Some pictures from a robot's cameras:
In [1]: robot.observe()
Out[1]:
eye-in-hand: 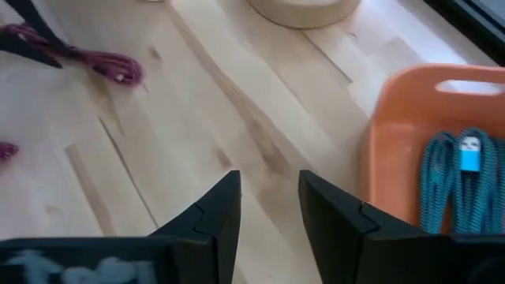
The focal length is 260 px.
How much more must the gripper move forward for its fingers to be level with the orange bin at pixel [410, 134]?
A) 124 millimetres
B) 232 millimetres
A
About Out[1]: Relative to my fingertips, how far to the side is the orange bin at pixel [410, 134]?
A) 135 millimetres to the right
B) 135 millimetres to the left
A
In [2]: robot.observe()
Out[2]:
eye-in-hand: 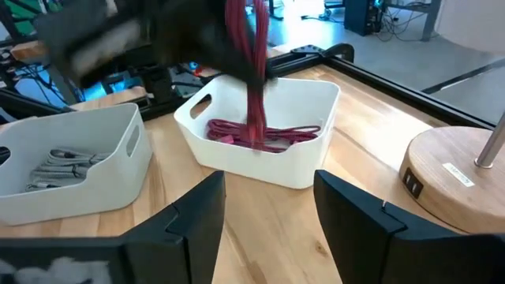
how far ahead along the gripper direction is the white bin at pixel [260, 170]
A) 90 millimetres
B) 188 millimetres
B
